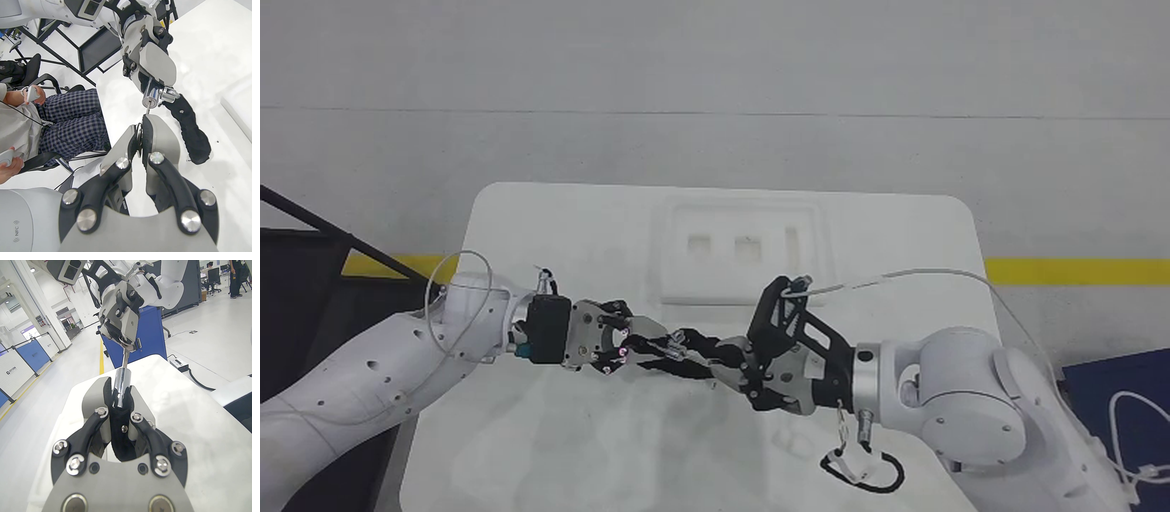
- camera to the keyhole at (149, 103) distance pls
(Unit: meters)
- About 0.158 m
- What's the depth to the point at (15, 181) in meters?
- About 1.637 m
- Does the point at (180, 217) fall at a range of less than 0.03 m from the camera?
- No
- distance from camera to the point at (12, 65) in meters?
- About 1.728 m
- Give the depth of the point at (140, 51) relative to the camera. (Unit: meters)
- About 0.163 m
